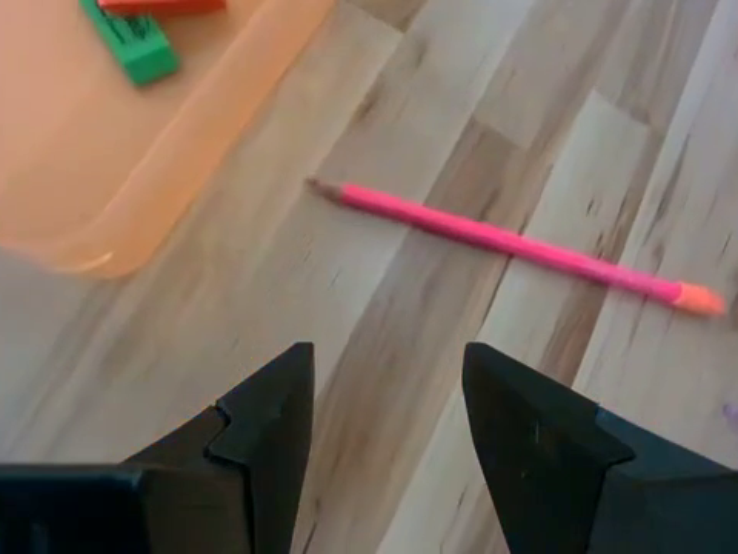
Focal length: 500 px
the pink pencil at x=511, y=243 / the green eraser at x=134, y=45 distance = 6.6 inches
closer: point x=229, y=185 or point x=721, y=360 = point x=229, y=185
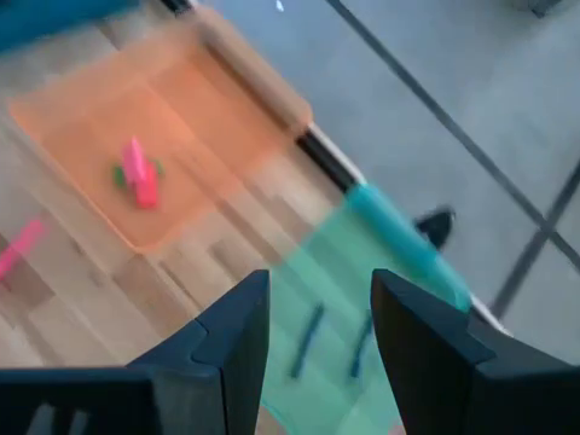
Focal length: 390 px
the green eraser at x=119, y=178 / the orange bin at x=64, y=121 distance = 3.4 inches
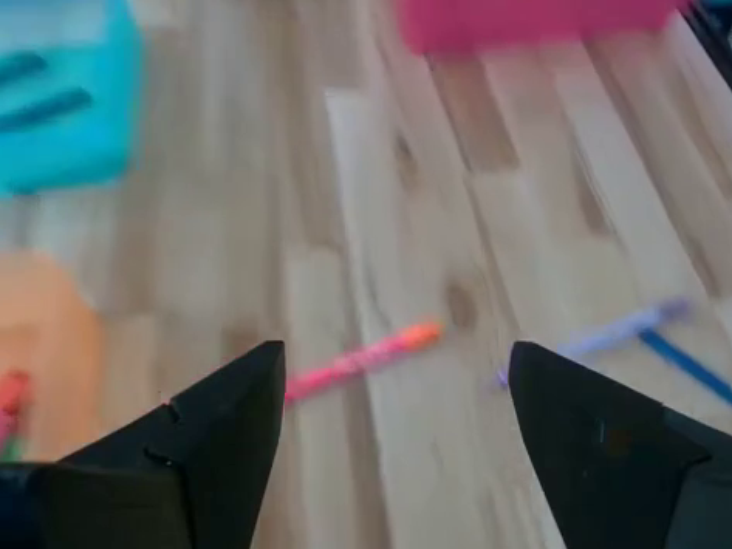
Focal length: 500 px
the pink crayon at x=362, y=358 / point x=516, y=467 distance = 4.1 inches
